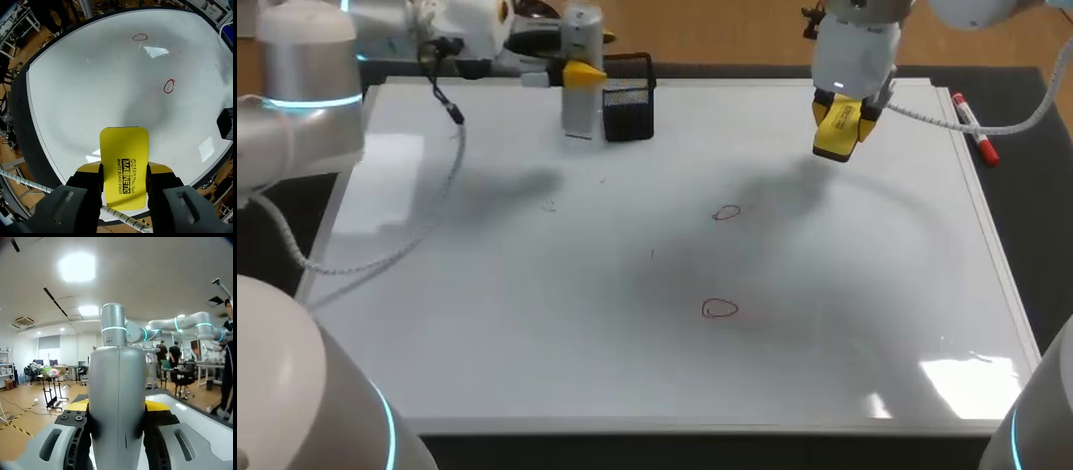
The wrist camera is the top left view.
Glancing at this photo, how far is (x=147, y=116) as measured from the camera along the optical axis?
197 mm

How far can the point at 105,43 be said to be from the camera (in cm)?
21.4

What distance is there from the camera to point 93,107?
0.681 feet

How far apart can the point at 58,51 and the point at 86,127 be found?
0.816 feet

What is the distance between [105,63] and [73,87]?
0.090 meters

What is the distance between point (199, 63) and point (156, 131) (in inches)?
9.40

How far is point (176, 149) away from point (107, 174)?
17.1 cm

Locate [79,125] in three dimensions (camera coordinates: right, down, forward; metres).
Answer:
(-0.080, 0.019, 0.208)

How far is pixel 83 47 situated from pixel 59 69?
0.286 feet

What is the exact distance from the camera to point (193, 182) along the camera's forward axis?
177 millimetres

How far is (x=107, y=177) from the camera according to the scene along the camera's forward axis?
8.9cm

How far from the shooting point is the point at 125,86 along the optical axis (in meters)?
0.204

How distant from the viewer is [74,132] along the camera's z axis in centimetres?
20.8

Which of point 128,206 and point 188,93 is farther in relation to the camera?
point 188,93

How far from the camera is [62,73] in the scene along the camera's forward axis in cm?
22.0

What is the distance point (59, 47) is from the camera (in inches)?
8.99

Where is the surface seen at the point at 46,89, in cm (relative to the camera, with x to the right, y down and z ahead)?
(-18.9, -7.4, 22.2)

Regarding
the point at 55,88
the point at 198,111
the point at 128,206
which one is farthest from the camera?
the point at 55,88

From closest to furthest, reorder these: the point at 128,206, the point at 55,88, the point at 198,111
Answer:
the point at 128,206 → the point at 198,111 → the point at 55,88

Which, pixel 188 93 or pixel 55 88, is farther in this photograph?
pixel 55 88

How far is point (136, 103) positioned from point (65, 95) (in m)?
0.160

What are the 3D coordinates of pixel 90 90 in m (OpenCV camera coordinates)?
(-0.056, -0.054, 0.210)

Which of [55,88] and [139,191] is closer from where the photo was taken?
[139,191]
